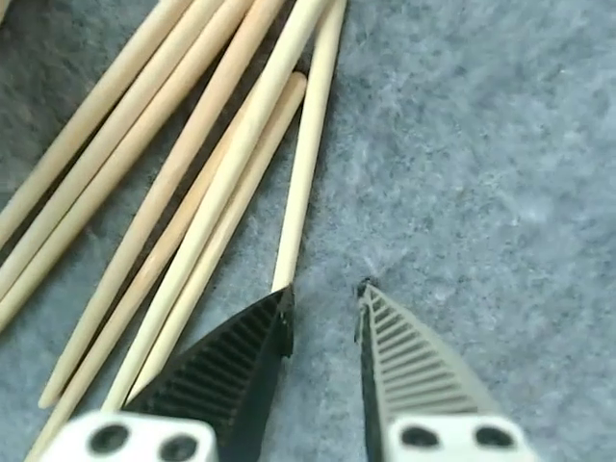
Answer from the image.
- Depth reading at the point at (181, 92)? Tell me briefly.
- Its depth is about 4.3 in.
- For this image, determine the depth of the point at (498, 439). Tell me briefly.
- That's 2.9 in.
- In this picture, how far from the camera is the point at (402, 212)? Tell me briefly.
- The depth is 4.5 in.
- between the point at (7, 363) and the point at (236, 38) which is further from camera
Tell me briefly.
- The more distant is the point at (7, 363).
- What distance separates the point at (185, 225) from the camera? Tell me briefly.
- It's about 4.7 in away.
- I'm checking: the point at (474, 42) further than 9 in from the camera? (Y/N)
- N
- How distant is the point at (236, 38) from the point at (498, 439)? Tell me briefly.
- Best guess: 3.9 in.
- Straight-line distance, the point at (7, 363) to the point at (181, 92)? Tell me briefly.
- roughly 4.5 in
